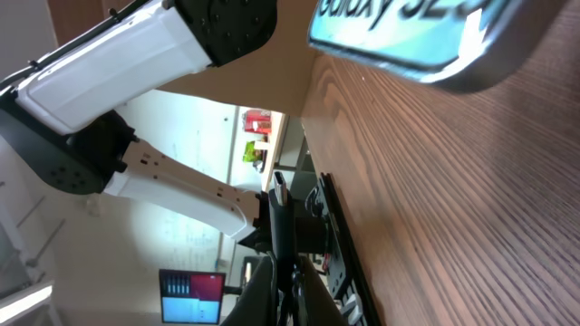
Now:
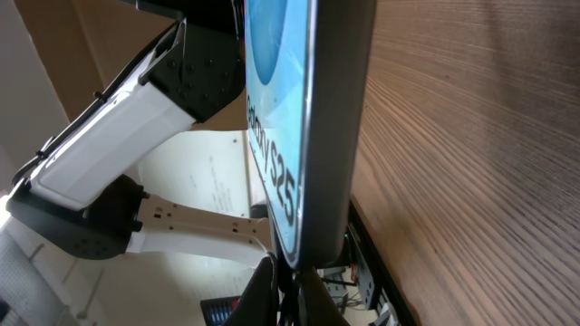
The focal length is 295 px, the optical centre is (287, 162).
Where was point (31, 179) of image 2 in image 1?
[19, 89]
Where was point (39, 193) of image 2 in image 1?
[25, 105]
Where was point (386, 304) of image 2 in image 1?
[353, 295]
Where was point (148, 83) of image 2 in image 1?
[172, 8]
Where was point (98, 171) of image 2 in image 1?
[94, 97]
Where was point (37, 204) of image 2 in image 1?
[21, 116]
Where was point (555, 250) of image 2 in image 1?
[541, 257]
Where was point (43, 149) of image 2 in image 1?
[38, 61]
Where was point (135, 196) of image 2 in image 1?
[124, 138]
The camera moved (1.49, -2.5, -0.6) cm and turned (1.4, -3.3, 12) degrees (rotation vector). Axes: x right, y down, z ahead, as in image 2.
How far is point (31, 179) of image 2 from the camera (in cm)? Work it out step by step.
In image 1: (19, 89)
Lens distortion: small
Corrected for the turn = (19, 89) rotated by (-1.4, 3.3, -12) degrees = (41, 152)
Disparity in y = 152 - 179 = -27 px
Pixels from centre = 152 - 162 = -10 px
Depth = (focal length * move down - pixels from centre * move ahead) / disparity = (295 * (-2.5) - (-10) * (-0.6)) / (-27) = (-737.5 - 6) / (-27) = -743.5 / (-27) = 27.5 cm
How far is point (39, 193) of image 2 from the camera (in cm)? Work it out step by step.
In image 1: (25, 105)
Lens distortion: small
Corrected for the turn = (25, 105) rotated by (-1.4, 3.3, -12) degrees = (49, 166)
Disparity in y = 166 - 193 = -27 px
Pixels from centre = 166 - 162 = 4 px
Depth = (focal length * move down - pixels from centre * move ahead) / disparity = (295 * (-2.5) - 4 * (-0.6)) / (-27) = (-737.5 - (-2.4)) / (-27) = -735.1 / (-27) = 27.2 cm
